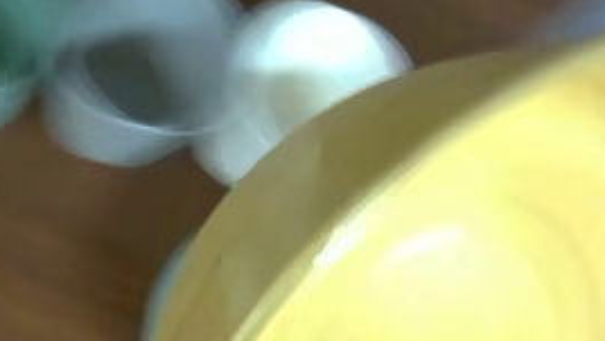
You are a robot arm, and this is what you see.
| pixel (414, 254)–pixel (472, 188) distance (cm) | 1.5 |
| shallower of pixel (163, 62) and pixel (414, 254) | pixel (414, 254) |
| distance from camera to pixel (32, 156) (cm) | 33.7 |
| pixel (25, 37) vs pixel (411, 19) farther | pixel (411, 19) |
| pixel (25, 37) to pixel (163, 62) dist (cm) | 7.0 |
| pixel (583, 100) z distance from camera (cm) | 13.1 |
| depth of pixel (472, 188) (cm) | 13.4 |
